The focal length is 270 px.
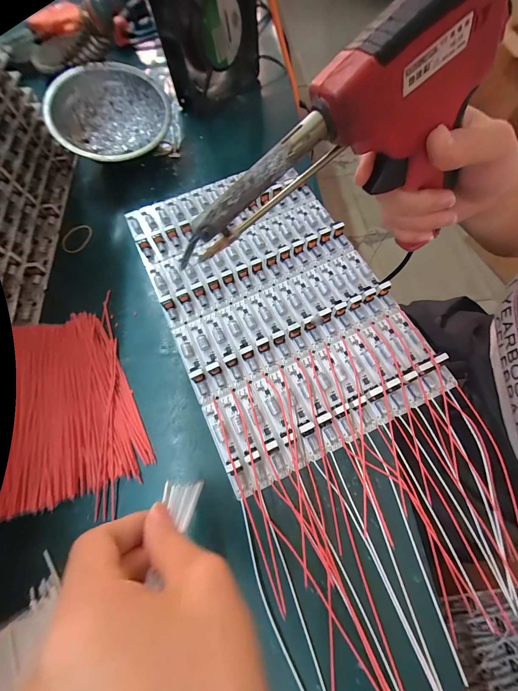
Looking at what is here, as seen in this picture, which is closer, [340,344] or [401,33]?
[401,33]

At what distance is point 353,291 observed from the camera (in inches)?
9.73

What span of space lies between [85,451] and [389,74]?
0.962ft

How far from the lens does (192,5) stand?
0.984 ft

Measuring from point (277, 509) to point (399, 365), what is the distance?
0.15m

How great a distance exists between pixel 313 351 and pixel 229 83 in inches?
15.21

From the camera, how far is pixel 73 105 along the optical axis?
0.32m

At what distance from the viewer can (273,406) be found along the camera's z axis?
20.7 cm

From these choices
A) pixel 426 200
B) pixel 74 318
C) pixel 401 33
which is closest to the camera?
pixel 401 33

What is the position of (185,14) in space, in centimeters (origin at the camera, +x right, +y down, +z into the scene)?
(-8.8, -39.3, 31.6)

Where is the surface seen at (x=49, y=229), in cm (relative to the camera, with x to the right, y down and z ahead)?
(-23.4, -13.0, 29.6)

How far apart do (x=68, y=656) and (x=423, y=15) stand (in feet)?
0.83

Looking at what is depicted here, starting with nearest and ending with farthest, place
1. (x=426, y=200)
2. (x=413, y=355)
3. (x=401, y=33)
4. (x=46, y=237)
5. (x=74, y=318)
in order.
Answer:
(x=401, y=33) < (x=426, y=200) < (x=413, y=355) < (x=74, y=318) < (x=46, y=237)

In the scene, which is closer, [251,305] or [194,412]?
[194,412]

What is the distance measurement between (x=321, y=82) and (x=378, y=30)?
0.03m

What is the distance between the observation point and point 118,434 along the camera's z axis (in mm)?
210

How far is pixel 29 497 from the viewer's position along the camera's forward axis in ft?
0.61

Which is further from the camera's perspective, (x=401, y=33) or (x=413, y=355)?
(x=413, y=355)

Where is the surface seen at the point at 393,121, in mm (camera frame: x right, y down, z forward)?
(69, -116, 137)

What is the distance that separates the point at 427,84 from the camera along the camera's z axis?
128mm

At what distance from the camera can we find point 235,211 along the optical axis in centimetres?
14.5

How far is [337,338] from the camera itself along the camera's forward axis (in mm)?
233

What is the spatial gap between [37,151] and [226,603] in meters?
0.46
